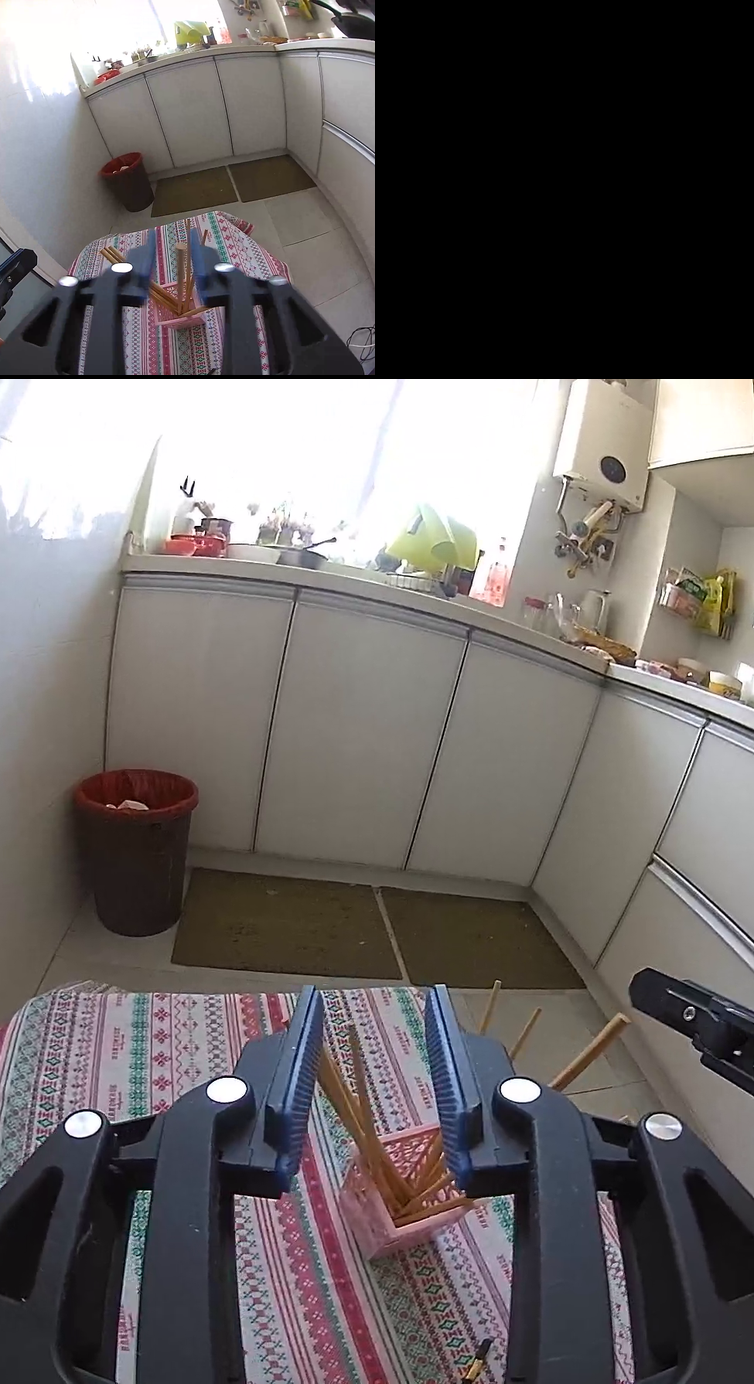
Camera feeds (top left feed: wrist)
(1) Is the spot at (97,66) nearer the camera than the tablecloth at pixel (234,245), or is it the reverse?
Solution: Should be the tablecloth at pixel (234,245).
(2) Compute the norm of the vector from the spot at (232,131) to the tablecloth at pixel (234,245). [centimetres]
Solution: The distance is about 80.5cm.
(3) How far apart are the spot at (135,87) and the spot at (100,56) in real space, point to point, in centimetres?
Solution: Straight line: 69.2cm.
